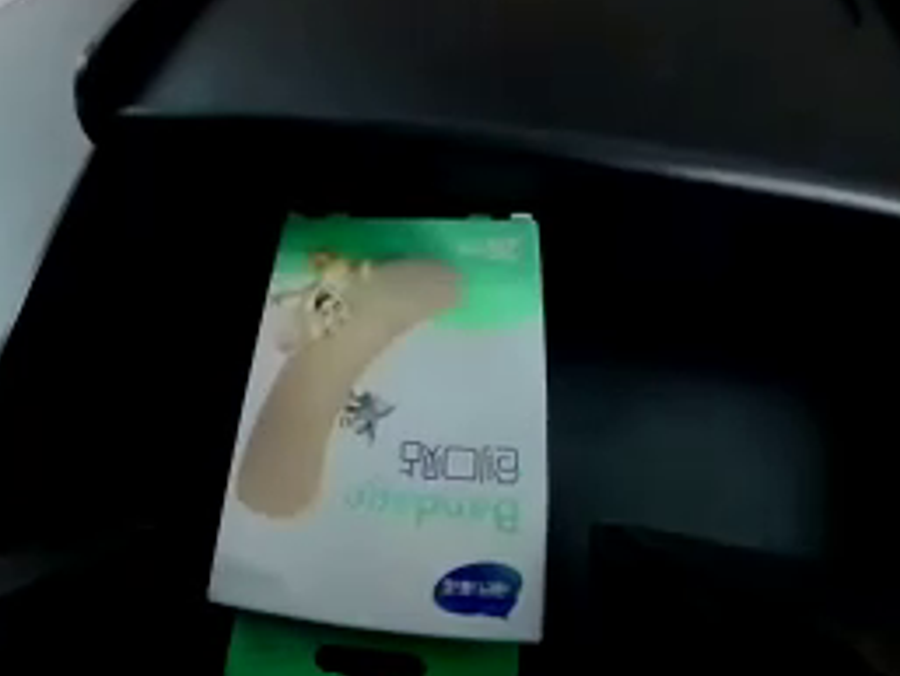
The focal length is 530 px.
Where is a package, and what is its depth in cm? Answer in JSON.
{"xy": [390, 464], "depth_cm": 8.4}
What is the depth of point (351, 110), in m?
0.11
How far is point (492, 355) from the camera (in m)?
0.09
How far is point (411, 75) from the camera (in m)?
0.12
